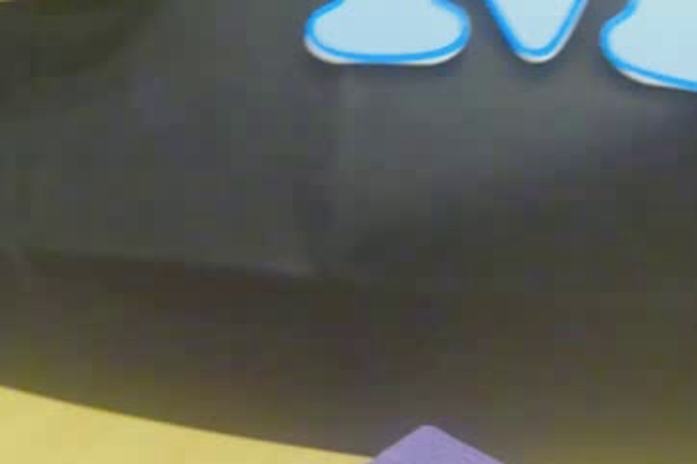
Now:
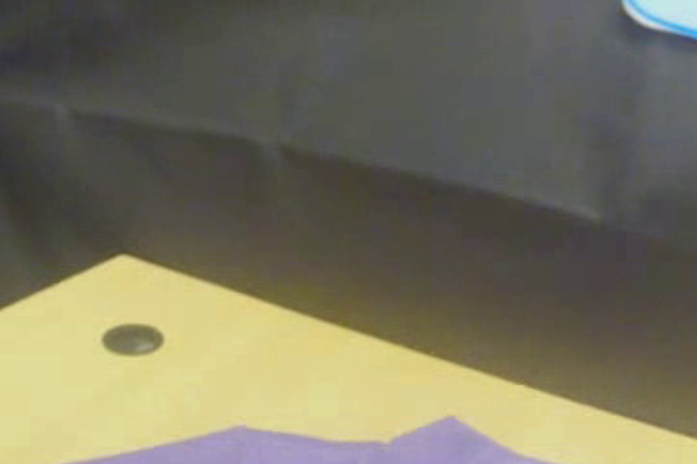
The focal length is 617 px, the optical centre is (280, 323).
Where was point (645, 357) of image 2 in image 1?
[406, 398]
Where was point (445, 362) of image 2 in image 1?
[209, 431]
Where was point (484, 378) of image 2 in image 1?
[248, 442]
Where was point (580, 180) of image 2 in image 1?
[291, 234]
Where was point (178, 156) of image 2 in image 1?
out of view
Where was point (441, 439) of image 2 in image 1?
out of view
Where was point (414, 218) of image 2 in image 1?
[147, 296]
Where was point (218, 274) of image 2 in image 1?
out of view
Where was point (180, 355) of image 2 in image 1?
out of view
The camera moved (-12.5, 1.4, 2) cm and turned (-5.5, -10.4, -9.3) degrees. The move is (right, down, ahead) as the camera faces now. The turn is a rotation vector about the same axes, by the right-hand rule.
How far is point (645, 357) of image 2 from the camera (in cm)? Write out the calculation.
Same point in image 1: (406, 398)
Lens distortion: too large to triangulate
Depth by eye: about 45.6 cm
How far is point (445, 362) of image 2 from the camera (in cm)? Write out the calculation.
Same point in image 1: (209, 431)
Lens distortion: too large to triangulate
Depth by eye: about 54.3 cm
